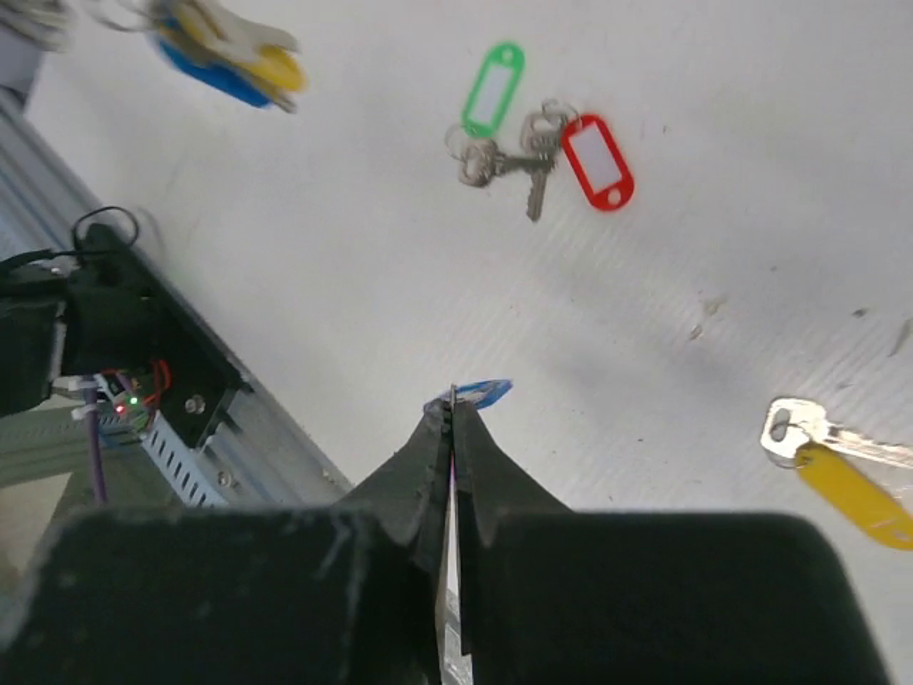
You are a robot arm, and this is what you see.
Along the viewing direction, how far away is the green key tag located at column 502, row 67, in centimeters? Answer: Maybe 28.1 cm.
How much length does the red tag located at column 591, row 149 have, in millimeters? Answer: I make the red tag located at column 591, row 149 about 47 mm.
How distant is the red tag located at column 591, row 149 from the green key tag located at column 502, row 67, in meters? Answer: Somewhere around 0.066 m.
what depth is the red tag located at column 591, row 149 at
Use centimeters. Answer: That's 26.0 cm.
